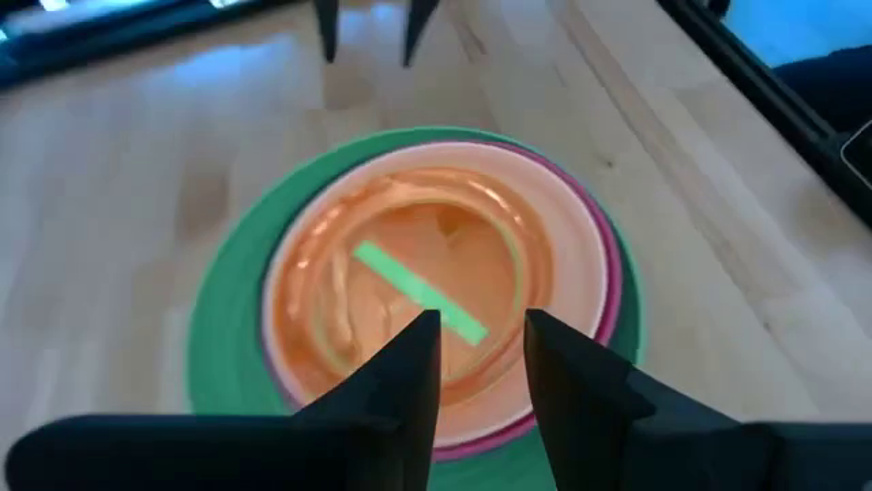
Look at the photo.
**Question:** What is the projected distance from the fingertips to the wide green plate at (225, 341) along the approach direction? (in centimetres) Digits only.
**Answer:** 12.4

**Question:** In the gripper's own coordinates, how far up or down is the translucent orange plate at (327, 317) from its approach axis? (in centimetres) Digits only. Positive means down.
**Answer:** 6.4

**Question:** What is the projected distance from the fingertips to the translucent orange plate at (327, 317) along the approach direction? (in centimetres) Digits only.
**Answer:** 12.2

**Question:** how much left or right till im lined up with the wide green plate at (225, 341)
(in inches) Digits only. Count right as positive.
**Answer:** -5.3

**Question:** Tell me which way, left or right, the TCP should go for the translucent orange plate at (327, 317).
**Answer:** left

